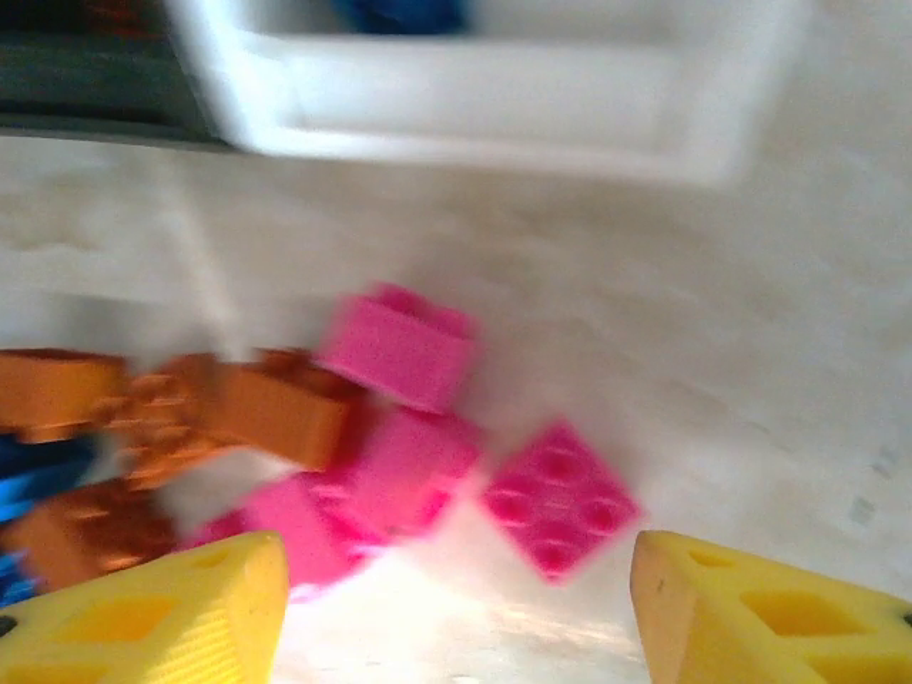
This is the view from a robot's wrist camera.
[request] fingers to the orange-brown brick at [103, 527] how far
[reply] Approximately 0.128 m
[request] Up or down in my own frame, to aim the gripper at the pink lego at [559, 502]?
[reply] Down
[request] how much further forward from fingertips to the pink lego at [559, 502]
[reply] Approximately 0.041 m
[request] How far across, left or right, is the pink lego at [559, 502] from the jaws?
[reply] Right by 0.025 m
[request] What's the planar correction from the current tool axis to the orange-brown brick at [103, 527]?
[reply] Left by 0.105 m and down by 0.047 m
